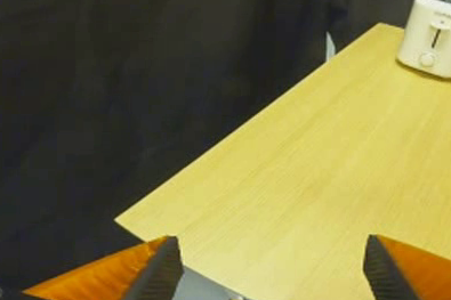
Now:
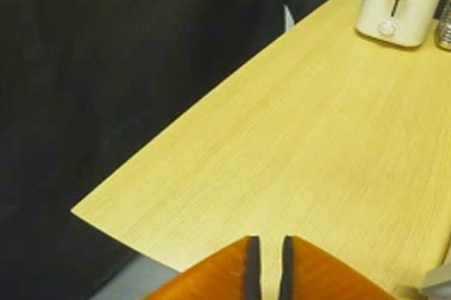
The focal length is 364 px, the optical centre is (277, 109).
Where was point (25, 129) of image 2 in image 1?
[71, 139]
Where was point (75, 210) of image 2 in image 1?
[119, 219]
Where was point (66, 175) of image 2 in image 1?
[102, 187]
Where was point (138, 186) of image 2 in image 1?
[183, 200]
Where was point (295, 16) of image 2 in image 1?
[337, 44]
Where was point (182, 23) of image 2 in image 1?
[229, 46]
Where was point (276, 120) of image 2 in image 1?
[318, 144]
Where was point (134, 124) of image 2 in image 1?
[176, 141]
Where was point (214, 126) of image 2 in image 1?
[258, 146]
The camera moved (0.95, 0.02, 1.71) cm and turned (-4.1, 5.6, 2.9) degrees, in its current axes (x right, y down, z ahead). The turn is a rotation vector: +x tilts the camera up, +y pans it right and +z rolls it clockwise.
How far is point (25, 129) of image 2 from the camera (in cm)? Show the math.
In image 1: (71, 139)
Lens distortion: too large to triangulate
Estimated depth ≈ 38.6 cm
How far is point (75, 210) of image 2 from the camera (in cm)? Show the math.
In image 1: (119, 219)
Lens distortion: too large to triangulate
Estimated depth ≈ 29.8 cm
